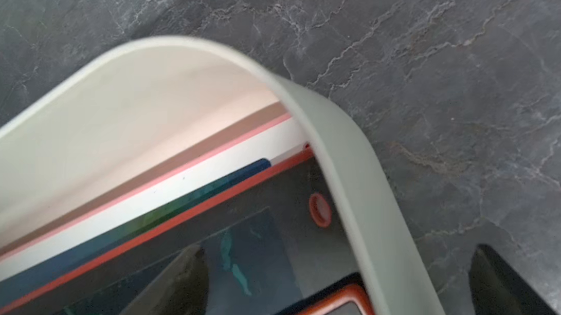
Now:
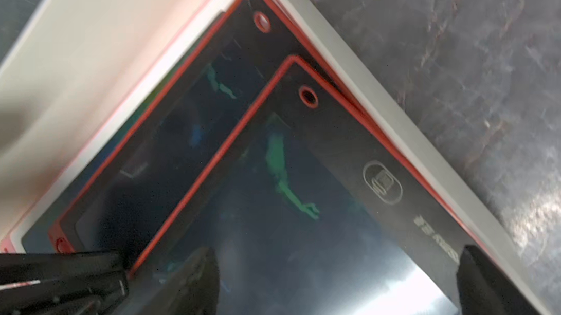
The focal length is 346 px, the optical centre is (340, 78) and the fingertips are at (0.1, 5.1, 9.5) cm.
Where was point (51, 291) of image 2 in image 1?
out of view
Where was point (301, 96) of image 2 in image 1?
out of view
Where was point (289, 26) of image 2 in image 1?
[351, 249]
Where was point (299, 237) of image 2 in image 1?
out of view
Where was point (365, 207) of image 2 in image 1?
out of view
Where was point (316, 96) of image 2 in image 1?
out of view
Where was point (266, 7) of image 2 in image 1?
[329, 196]
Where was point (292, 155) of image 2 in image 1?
out of view
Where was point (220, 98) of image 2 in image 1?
[229, 284]
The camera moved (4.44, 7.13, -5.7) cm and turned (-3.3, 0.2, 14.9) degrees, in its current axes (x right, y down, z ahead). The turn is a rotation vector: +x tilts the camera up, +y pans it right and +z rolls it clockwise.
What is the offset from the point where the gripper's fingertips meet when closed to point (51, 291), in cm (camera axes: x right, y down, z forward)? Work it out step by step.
Same point in image 1: out of view, so can't triangulate
Depth by eye ≈ 18.0 cm
Right of the camera ≈ -15.1 cm
Down from the camera ≈ 10.4 cm
From the fingertips = (right, down, depth) − fingertips = (-15.1, 10.4, 18.0) − (0.1, 5.1, 9.5) = (-15.2, 5.3, 8.5) cm
Between the fingers? no
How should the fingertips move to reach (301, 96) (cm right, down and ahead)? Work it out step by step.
Same point in image 1: out of view, so can't triangulate
Depth by eye ≈ 17.5 cm
Right of the camera = (x − centre x) × depth / focal length = (301 − 340) × 17.5 / 346 = -2.0 cm
Down from the camera = (y − centre y) × depth / focal length = (96 − 78) × 17.5 / 346 = 0.9 cm
From the fingertips = (right, down, depth) − fingertips = (-2.0, 0.9, 17.5) − (0.1, 5.1, 9.5) = (-2.1, -4.2, 8.0) cm
Between the fingers? no
